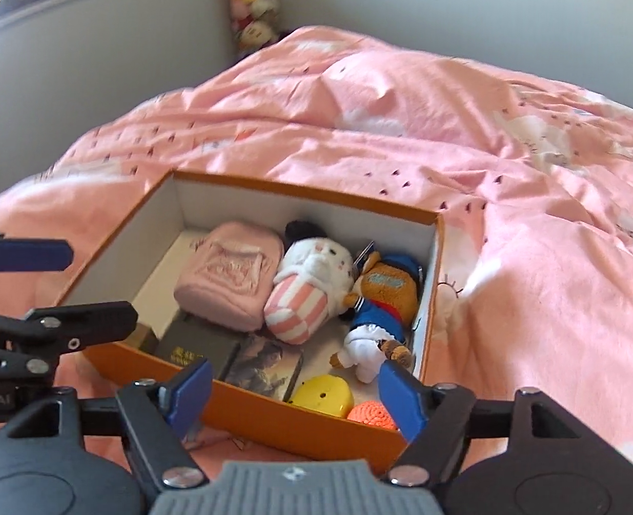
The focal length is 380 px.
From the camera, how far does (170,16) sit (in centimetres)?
149.3

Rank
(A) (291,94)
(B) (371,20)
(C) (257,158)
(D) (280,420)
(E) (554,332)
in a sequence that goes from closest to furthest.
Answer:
(D) (280,420), (E) (554,332), (C) (257,158), (A) (291,94), (B) (371,20)

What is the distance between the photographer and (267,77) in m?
0.862

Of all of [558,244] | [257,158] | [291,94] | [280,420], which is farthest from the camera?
[291,94]

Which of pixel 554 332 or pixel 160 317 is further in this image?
pixel 160 317

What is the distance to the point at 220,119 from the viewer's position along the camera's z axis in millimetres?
677

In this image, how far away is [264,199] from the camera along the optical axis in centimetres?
39.9

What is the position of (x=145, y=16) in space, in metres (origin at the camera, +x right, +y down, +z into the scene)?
(-0.757, -1.107, 1.369)

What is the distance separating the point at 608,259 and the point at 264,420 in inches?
14.47

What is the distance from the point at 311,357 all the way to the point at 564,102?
3.170ft

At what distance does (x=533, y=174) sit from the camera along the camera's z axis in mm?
485

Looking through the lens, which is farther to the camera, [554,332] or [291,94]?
[291,94]

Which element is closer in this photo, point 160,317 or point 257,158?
point 160,317

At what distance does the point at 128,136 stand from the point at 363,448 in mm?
636

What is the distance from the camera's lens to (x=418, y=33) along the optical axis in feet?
5.518

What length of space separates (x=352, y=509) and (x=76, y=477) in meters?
0.044

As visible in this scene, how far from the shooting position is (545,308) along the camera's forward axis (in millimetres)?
300

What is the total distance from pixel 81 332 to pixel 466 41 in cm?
202.9

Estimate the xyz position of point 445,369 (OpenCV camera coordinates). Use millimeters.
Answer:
(124, 105, 342)

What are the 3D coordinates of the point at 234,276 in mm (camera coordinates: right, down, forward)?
(-80, 19, 371)

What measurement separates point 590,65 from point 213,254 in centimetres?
197.4

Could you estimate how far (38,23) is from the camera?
935 millimetres

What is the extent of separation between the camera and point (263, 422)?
0.254m
